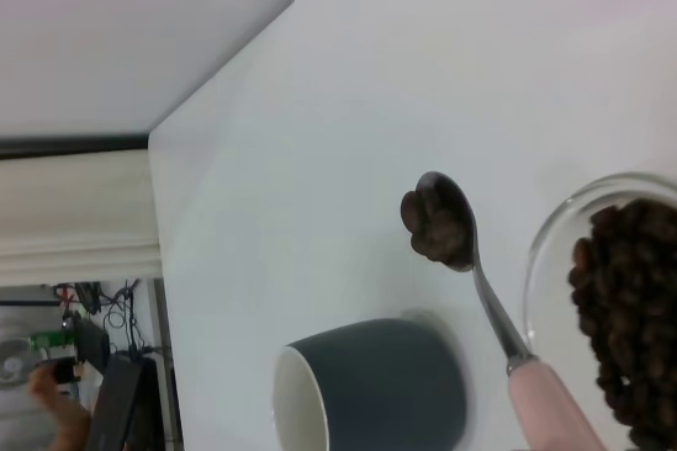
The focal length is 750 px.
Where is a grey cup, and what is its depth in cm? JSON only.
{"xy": [369, 402], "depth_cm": 38.8}
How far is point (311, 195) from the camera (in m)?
0.564
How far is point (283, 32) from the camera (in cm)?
57.3
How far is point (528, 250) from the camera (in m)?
0.360
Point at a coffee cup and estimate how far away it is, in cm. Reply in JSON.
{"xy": [393, 401], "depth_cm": 39.4}
